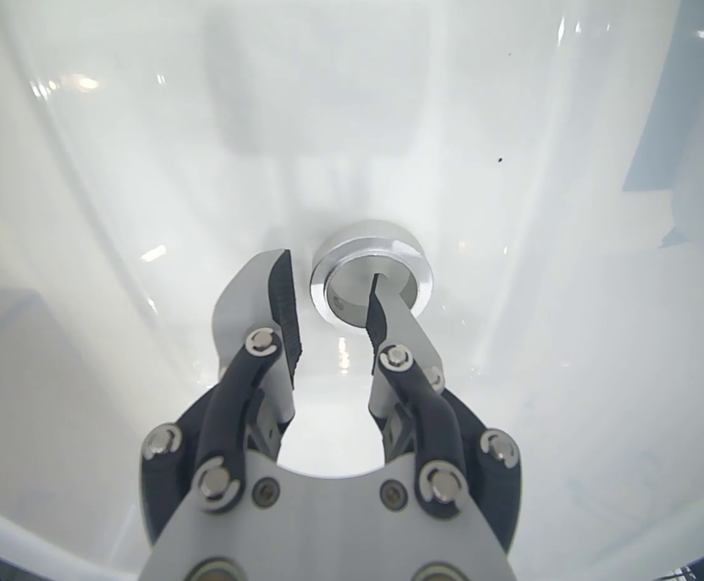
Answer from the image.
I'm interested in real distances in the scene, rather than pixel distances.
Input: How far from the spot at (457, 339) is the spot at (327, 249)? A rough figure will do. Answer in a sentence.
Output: I'd say 9 cm.
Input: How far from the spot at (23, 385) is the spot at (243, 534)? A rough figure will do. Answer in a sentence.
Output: I'd say 16 cm.
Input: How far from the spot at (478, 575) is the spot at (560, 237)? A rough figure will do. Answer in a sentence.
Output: I'd say 12 cm.
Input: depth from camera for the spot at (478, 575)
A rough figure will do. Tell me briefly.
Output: Approximately 5 cm.
